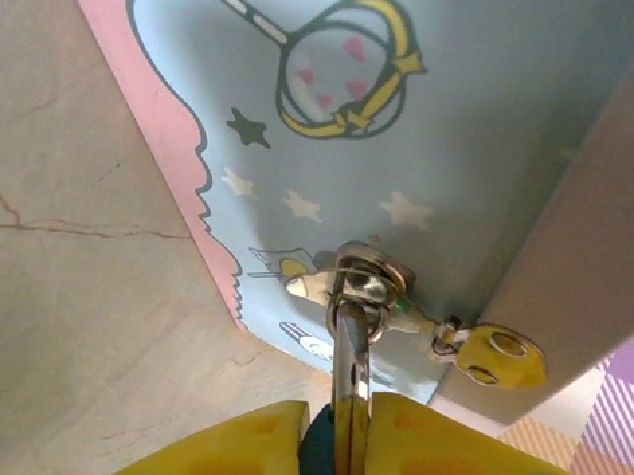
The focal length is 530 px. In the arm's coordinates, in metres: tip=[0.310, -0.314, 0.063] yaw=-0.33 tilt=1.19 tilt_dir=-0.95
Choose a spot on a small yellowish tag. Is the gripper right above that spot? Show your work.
Small yellowish tag: at (503, 357)
Going straight down, the gripper lands at: (126, 321)
Gap right in the image ≈ 0.016 m
Gap up in the image ≈ 0.021 m, after correcting for the viewing angle (in raw pixels, the point is below the landing spot)
Image right, in the arm's axes = (cos(yaw), sin(yaw)) = (cos(-0.33), sin(-0.33)) = (0.946, -0.324)
Image up, in the arm's axes = (-sin(yaw), cos(yaw)) = (0.324, 0.946)
Move = gap right × image right + gap up × image up = 0.016 × (0.946, -0.324) + 0.021 × (0.324, 0.946) = (0.022, 0.015) m
New position = tip + move = (0.310, -0.314) + (0.022, 0.015) = (0.332, -0.299) m
Length of the move = √(0.022² + 0.015²) = 0.027 m
Lined up (within 0.02 m)? 0.027 ≥ 0.02, so no
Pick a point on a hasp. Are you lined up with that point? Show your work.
Hasp: at (368, 278)
Going straight down, the gripper lands at: (126, 321)
Gap right in the image ≈ 0.016 m
Gap up in the image ≈ 0.028 m
Image right, in the arm's axes = (cos(yaw), sin(yaw)) = (cos(-0.33), sin(-0.33)) = (0.946, -0.324)
Image up, in the arm's axes = (-sin(yaw), cos(yaw)) = (0.324, 0.946)
Move = gap right × image right + gap up × image up = 0.016 × (0.946, -0.324) + 0.028 × (0.324, 0.946) = (0.024, 0.021) m
New position = tip + move = (0.310, -0.314) + (0.024, 0.021) = (0.334, -0.293) m
Length of the move = √(0.024² + 0.021²) = 0.032 m
Lined up (within 0.02 m)? 0.032 ≥ 0.02, so no
